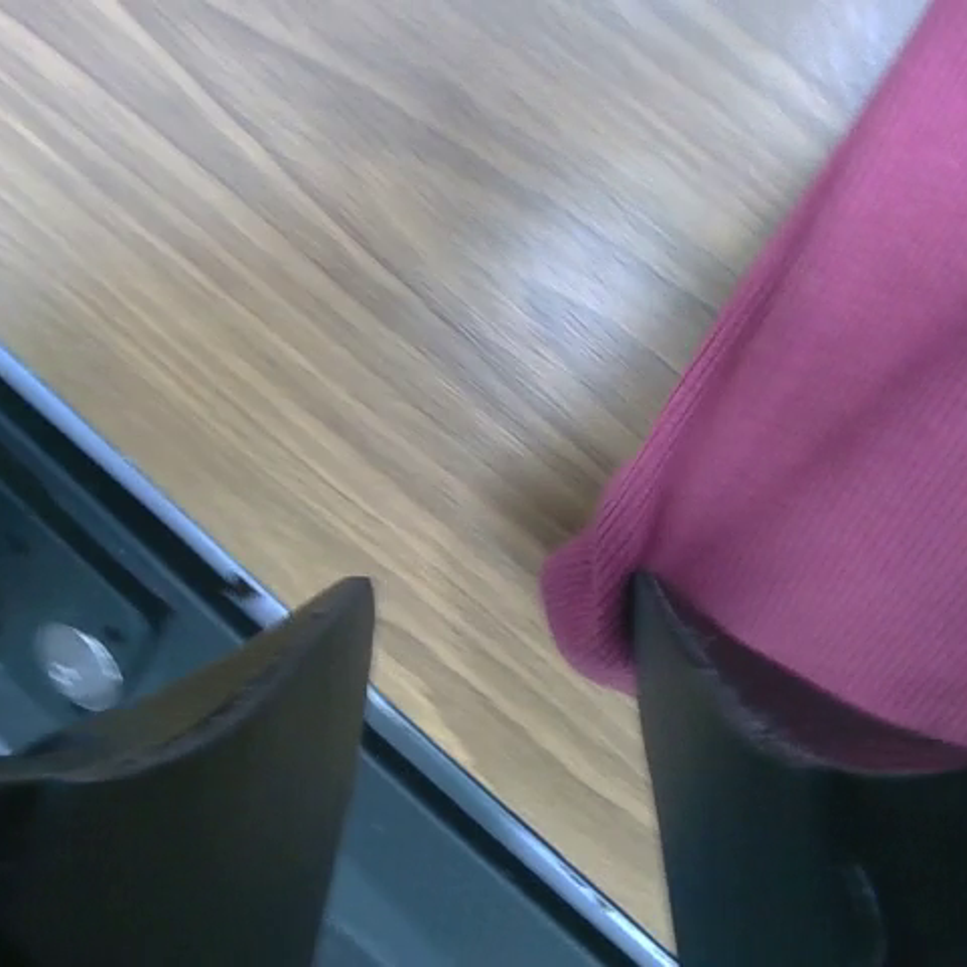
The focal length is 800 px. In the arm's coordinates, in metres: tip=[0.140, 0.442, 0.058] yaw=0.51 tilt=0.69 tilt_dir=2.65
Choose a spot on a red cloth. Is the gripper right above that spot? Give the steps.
Red cloth: at (897, 478)
Going straight down, the gripper lands at: (549, 547)
Offset right in the image ≈ 0.066 m
Offset up in the image ≈ 0.024 m
Image right, in the arm's axes = (cos(yaw), sin(yaw)) = (cos(0.51), sin(0.51)) = (0.873, 0.488)
Image up, in the arm's axes = (-sin(yaw), cos(yaw)) = (-0.488, 0.873)
Move = offset right × image right + offset up × image up = 0.066 × (0.873, 0.488) + 0.024 × (-0.488, 0.873) = (0.046, 0.053) m
Target = tip + move = (0.140, 0.442) + (0.046, 0.053) = (0.186, 0.495) m
Length of the move = √(0.046² + 0.053²) = 0.070 m
Lined up (within 0.02 m)? 0.070 ≥ 0.02, so no
